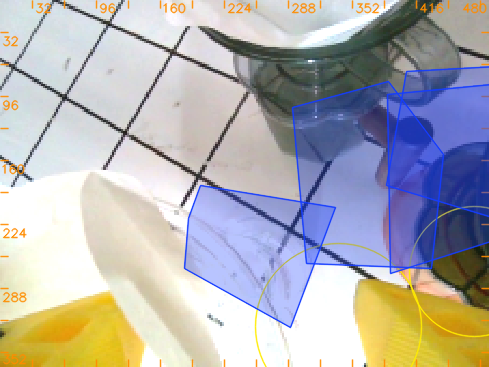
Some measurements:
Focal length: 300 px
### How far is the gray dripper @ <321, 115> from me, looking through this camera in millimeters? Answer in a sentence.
The gray dripper @ <321, 115> sits about 169 millimeters away.

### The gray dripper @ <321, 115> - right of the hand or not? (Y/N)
Y.

